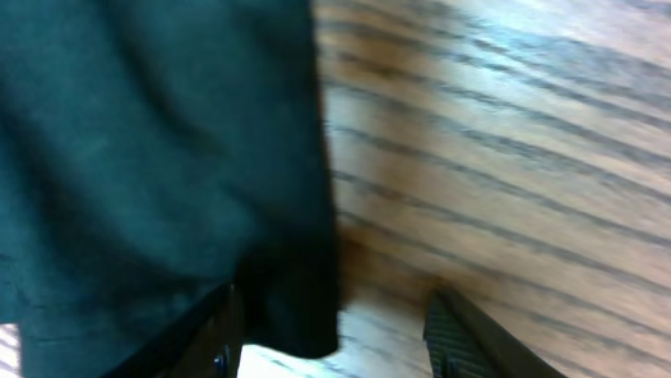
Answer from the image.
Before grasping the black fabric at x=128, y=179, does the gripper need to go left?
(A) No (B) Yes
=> B
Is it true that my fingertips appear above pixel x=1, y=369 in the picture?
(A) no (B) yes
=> B
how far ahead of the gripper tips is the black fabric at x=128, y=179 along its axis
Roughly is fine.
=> 1 centimetre
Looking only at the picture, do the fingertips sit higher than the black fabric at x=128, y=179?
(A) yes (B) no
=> B
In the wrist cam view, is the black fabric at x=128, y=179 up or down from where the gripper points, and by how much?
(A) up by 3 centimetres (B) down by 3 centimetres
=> A
